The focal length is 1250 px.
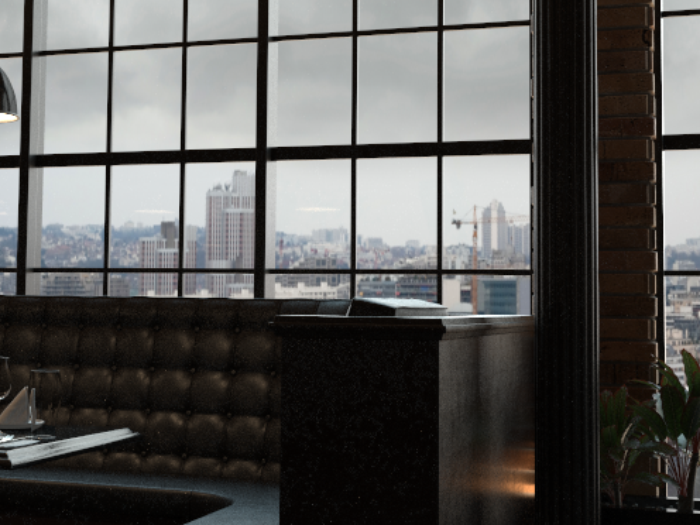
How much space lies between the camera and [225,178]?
579 cm

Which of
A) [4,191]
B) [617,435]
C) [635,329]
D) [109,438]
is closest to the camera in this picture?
[109,438]

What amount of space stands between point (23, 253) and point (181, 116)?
103 cm

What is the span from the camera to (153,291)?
5866mm

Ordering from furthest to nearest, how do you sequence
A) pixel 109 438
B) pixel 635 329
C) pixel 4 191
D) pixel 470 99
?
pixel 4 191
pixel 470 99
pixel 635 329
pixel 109 438

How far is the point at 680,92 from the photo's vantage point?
526cm

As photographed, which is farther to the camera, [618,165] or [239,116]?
[239,116]

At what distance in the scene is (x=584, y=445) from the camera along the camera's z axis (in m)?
4.03

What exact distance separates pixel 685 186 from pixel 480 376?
70.8 inches

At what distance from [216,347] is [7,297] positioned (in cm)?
105

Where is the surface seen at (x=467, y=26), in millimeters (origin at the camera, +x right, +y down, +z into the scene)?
(513, -1036, 5501)

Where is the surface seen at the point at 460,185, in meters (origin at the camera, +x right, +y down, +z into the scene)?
(0.48, -0.34, 5.49)

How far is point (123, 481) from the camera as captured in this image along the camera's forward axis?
469 centimetres

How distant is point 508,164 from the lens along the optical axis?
5442mm

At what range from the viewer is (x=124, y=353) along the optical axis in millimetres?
5233

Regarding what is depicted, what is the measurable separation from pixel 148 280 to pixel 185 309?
722 millimetres

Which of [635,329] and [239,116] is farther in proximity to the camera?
[239,116]

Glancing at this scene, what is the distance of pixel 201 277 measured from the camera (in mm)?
5802

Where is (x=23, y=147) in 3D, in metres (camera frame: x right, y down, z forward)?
(-1.59, -0.56, 5.99)

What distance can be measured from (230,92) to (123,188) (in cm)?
70

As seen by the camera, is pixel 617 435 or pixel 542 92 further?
pixel 617 435

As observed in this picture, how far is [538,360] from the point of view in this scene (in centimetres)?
410

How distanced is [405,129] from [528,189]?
60cm
